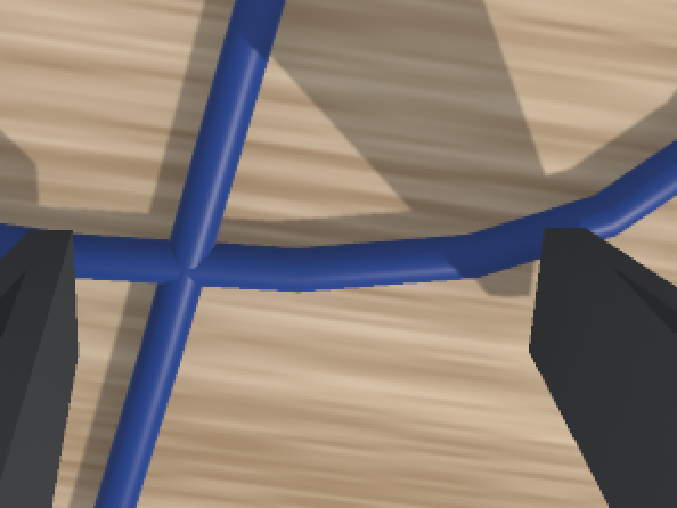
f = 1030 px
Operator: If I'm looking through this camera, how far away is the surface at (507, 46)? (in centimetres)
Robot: Around 10.7 cm.
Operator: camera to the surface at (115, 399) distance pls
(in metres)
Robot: Close to 0.121 m.
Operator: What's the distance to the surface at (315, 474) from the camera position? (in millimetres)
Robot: About 129 mm.
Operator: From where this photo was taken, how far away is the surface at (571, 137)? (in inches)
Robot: Roughly 4.4 in.
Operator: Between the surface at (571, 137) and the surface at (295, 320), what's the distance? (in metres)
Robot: Somewhere around 0.036 m.
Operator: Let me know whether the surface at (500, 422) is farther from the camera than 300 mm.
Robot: No
